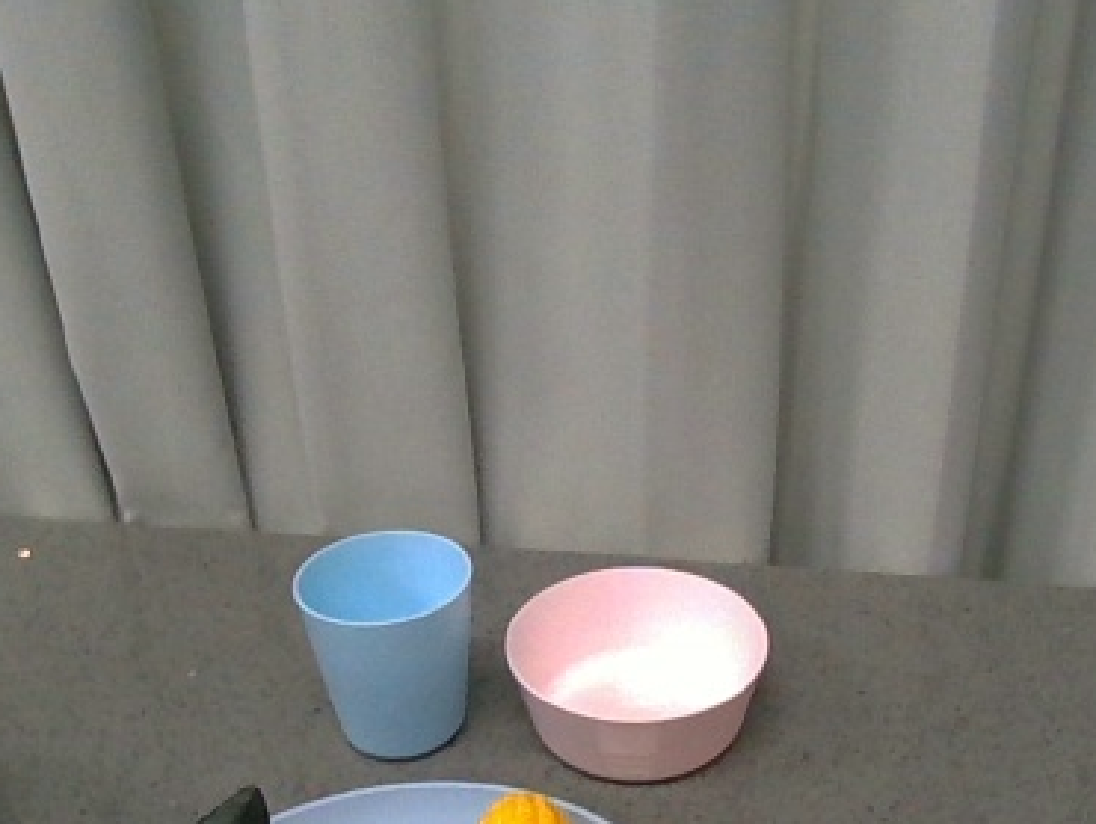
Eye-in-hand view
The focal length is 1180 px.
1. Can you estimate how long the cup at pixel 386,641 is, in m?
Around 0.103 meters long.
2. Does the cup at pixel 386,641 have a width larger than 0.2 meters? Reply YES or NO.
NO
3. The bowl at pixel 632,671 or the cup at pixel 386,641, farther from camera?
The bowl is further away.
